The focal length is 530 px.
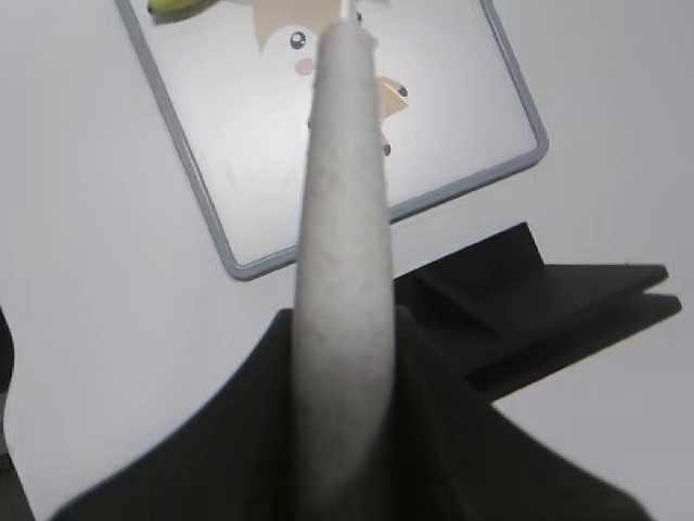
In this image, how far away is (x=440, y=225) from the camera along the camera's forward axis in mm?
342

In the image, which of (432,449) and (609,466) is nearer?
(432,449)

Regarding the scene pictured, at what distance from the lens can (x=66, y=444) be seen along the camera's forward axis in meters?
0.313

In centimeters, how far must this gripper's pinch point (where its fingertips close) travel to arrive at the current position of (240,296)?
21.6

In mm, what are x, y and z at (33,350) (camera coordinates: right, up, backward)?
(-185, -64, -314)

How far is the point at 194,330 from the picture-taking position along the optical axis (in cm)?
32.3

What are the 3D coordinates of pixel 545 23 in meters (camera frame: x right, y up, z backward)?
(0.129, 0.142, -0.352)

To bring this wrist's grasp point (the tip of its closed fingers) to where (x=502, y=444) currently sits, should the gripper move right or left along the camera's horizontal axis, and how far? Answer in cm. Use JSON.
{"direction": "right", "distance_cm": 2.1}

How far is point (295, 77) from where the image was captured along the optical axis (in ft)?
1.082

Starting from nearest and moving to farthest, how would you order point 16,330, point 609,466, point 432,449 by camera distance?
point 432,449 < point 16,330 < point 609,466

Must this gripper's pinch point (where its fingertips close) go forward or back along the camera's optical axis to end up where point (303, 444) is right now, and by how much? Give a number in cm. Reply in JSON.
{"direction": "back", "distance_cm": 3.6}

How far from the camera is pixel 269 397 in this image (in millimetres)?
83

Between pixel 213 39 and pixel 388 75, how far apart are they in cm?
11.0

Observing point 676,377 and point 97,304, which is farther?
point 676,377

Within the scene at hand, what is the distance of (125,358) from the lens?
1.045ft

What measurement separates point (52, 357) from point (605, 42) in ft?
1.312

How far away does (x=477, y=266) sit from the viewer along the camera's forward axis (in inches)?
13.40

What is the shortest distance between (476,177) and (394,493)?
0.894 ft

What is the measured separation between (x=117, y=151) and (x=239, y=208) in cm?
8.0

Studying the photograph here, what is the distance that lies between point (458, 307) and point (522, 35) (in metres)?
0.195

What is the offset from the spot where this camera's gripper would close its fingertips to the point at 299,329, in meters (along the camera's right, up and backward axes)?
(-0.007, 0.011, 0.032)

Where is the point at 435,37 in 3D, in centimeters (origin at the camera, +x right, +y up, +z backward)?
(5.5, 12.9, -34.0)

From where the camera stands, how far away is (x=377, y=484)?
0.084 m

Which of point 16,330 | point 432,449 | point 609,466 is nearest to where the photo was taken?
point 432,449

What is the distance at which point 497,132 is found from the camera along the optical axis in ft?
1.121

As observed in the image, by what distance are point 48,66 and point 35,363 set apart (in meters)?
0.175
